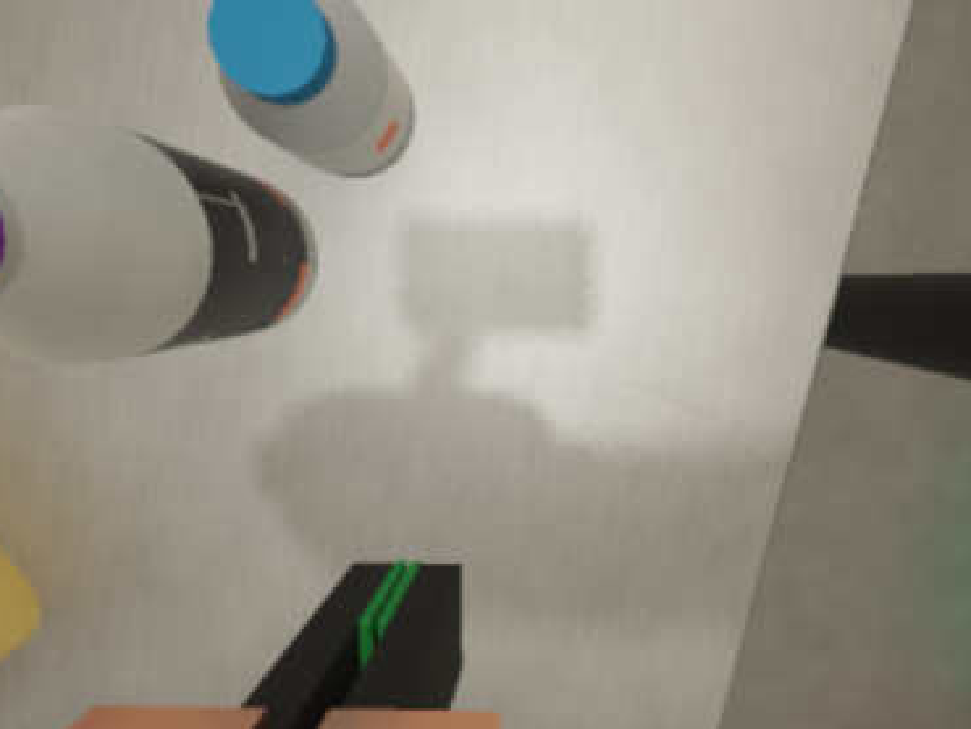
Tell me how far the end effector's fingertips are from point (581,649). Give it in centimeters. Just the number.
23.3

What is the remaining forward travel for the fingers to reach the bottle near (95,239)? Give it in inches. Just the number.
2.2

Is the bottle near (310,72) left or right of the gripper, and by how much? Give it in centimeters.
left by 4.3

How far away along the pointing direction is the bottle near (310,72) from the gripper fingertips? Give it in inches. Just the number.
4.0

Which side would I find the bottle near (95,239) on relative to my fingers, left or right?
left

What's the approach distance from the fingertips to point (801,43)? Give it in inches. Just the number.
8.2

